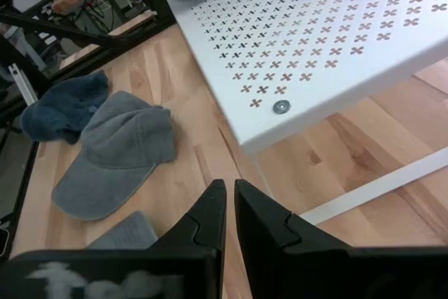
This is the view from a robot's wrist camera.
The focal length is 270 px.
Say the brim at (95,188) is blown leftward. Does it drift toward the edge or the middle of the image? the edge
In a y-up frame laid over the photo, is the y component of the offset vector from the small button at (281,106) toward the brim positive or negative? negative
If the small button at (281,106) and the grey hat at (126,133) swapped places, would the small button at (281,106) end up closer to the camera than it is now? no
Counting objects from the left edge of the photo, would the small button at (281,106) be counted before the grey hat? no
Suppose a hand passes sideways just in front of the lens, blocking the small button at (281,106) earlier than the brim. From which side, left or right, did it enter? right
